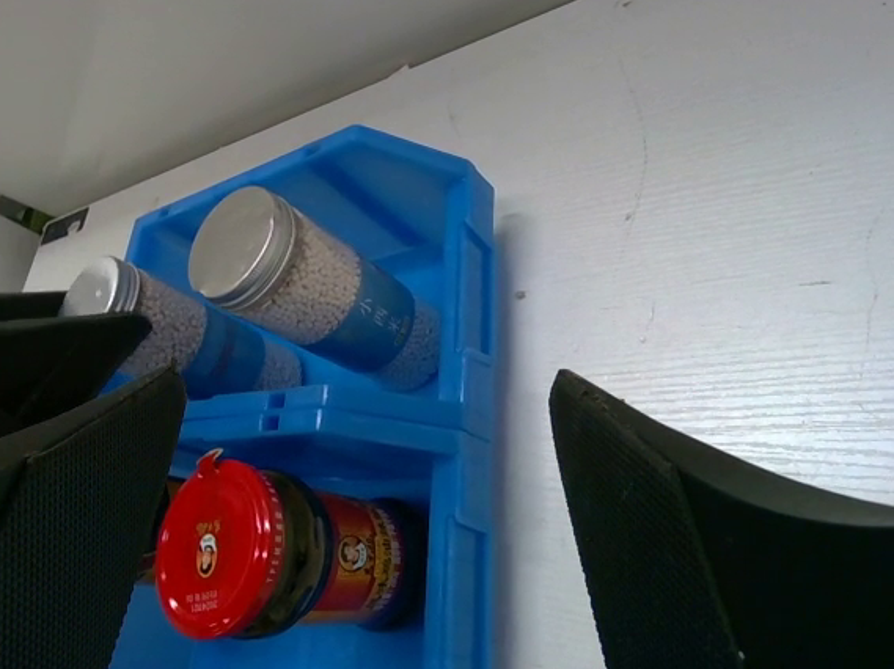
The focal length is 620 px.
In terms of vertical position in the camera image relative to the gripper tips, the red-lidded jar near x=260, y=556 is further down.
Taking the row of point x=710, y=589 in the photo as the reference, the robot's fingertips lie above it.
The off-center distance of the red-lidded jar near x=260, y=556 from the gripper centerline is 4 cm to the left.
